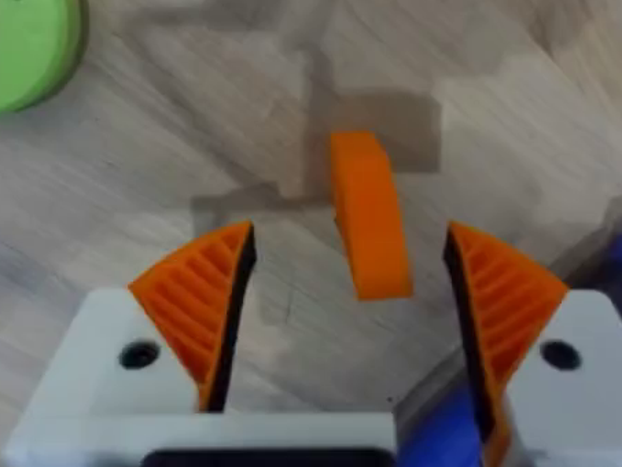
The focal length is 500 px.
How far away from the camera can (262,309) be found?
0.902 feet

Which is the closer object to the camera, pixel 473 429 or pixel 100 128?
pixel 100 128

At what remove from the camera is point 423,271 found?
27.3 cm

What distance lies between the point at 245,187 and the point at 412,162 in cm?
8.4

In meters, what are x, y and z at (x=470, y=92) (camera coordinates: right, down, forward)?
(0.076, -0.067, 0.235)

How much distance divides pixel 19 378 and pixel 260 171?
17.5 cm

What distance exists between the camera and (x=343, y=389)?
0.30 meters

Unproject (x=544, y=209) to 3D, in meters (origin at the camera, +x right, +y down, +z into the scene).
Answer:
(0.125, -0.013, 0.262)

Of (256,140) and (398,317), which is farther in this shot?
(398,317)

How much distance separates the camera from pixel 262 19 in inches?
8.56

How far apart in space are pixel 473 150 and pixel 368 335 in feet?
0.39

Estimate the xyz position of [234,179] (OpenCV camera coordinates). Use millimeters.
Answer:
(-37, -26, 245)

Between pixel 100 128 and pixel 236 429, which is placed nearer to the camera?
pixel 236 429

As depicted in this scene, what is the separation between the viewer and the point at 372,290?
17.0cm

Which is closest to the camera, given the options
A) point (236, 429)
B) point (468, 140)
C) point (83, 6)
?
point (236, 429)

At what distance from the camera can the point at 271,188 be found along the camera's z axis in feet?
0.81

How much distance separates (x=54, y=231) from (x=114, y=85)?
78 millimetres

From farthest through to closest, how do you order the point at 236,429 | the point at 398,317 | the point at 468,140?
the point at 398,317, the point at 468,140, the point at 236,429

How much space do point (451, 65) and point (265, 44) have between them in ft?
0.28

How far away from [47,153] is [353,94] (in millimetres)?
143

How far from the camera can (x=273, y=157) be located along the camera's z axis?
242 mm

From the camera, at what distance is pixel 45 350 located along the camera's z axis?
27.5cm

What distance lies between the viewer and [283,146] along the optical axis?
240mm
